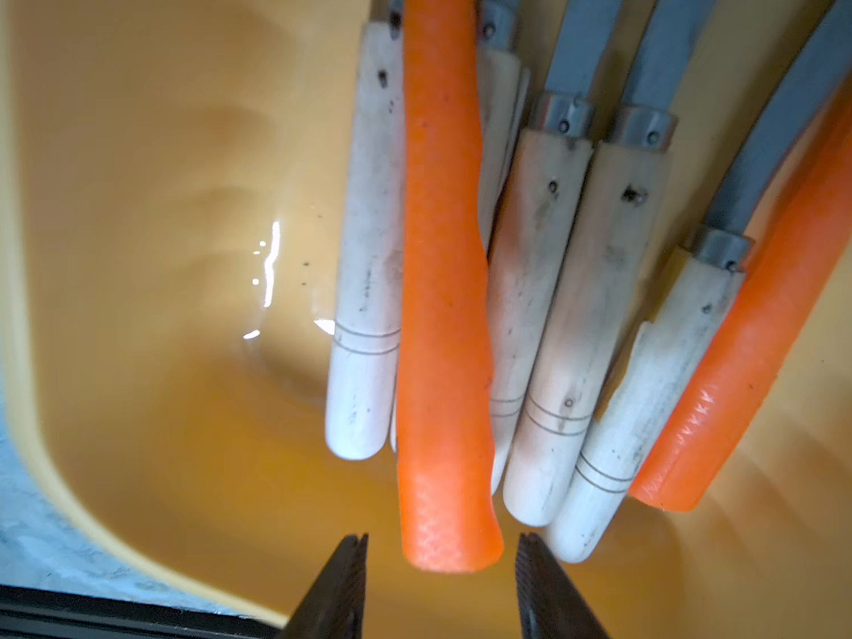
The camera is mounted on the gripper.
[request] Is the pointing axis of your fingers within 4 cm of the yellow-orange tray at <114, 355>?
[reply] No.
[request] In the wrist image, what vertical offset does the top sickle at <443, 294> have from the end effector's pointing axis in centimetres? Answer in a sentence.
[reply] Looking through the wrist camera, the vertical separation between the gripper's forward line and the top sickle at <443, 294> is 5.3 cm up.
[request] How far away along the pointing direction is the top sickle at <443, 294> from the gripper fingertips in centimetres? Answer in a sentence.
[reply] In the gripper's forward direction, the gap from the tips to the top sickle at <443, 294> measures 2.9 cm.
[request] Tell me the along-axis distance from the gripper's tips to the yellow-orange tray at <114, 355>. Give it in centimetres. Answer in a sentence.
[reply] The forward offset of the yellow-orange tray at <114, 355> from the gripper's fingertips along the gripper's pointing direction is 2.3 cm.
